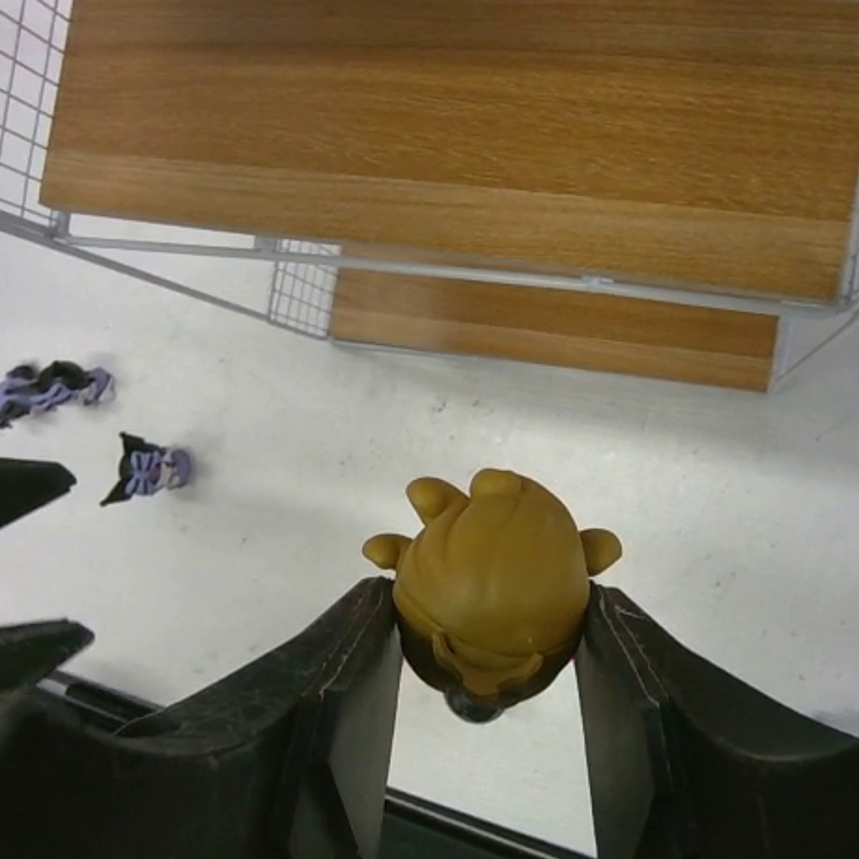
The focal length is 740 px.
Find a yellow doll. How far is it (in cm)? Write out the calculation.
Location: (492, 579)
Opposite edges: (418, 673), (544, 488)
Apparent size = sqrt((544 - 418)^2 + (673 - 488)^2) = 224 px
Actual size: about 4.0 cm
Distance = focal length * actual size / apparent size = 740 * 4.0 / 224 = 13.2 cm
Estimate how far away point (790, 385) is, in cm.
43.9
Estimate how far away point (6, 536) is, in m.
0.604
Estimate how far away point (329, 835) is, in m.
0.078
